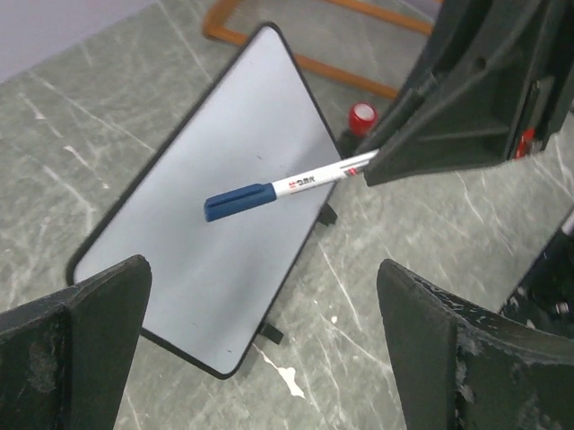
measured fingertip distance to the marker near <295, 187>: 76 millimeters
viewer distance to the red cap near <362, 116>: 478 millimeters
